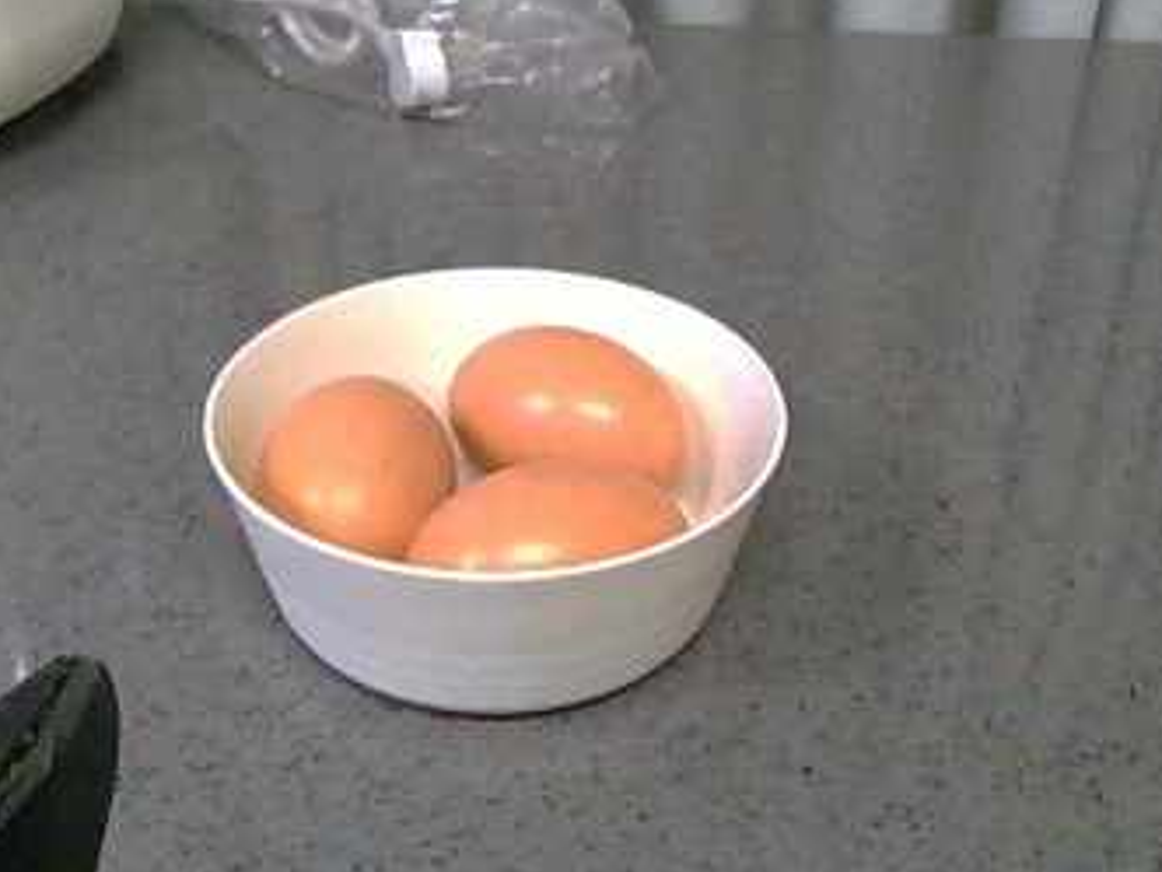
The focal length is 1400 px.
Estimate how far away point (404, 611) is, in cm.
24.6
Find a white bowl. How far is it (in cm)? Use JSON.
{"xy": [568, 635], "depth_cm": 25.2}
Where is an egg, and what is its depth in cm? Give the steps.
Position in the image: (523, 516)
Opposite edges: (418, 531), (671, 499)
Apparent size = √((671 - 418)² + (531 - 499)²) = 255 px
Physical size ≈ 4.9 cm
Depth = focal length × physical size / apparent size = 1400 × 4.9 / 255 = 26.9 cm
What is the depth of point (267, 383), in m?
0.301
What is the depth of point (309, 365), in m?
0.311
